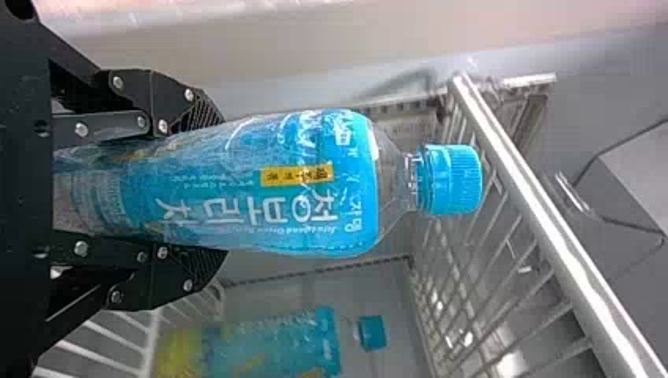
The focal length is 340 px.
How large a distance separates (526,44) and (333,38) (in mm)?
152

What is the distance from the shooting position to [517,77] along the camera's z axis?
0.937 feet

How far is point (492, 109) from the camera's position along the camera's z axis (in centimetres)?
29.9

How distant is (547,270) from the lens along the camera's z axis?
171 millimetres

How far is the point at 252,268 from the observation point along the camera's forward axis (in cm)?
46.8

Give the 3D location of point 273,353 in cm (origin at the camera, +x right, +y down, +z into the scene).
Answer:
(-5.6, 14.2, 29.1)

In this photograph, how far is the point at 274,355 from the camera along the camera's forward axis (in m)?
0.29

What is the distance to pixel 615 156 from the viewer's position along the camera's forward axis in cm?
36.9

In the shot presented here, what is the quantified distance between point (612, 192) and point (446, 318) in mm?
226

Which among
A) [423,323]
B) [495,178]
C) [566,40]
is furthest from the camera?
[423,323]

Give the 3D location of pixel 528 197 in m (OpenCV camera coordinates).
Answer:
(0.097, 0.005, 0.174)

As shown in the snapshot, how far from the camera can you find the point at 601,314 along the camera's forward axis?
138 millimetres

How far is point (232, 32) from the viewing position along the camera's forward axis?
0.23 m

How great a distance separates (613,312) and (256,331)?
0.26 m

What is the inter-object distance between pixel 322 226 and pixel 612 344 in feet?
0.41

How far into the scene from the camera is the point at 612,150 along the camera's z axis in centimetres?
37.4

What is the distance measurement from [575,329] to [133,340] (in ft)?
1.68

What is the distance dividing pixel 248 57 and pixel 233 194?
6.59 inches

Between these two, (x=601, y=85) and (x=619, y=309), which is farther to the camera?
(x=601, y=85)

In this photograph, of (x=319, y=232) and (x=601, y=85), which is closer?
(x=319, y=232)

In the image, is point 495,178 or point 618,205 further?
point 618,205

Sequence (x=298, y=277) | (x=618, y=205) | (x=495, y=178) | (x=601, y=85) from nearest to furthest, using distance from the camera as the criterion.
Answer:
(x=495, y=178) < (x=601, y=85) < (x=618, y=205) < (x=298, y=277)

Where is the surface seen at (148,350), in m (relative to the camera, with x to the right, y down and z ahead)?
(-0.161, 0.138, 0.287)
